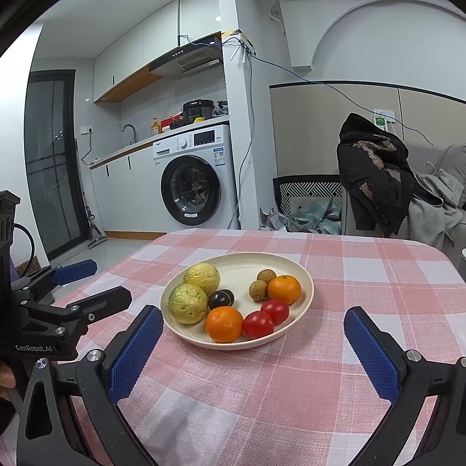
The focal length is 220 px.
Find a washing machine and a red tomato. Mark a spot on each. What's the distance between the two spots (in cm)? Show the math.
Washing machine: pixel (194, 162), depth ≈ 125.1 cm
Red tomato: pixel (258, 324), depth ≈ 20.6 cm
Gap in the image plane ≈ 70.8 cm
Depth gap = 125.1 − 20.6 = 104.5 cm
Straight-line distance = √(gap in the image plane² + depth gap²) = √(70.8² + 104.5²) = 126.2 cm
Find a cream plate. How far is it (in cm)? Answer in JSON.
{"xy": [238, 269], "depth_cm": 35.0}
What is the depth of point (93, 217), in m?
1.923
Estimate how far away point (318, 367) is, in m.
0.178
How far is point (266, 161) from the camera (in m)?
1.429
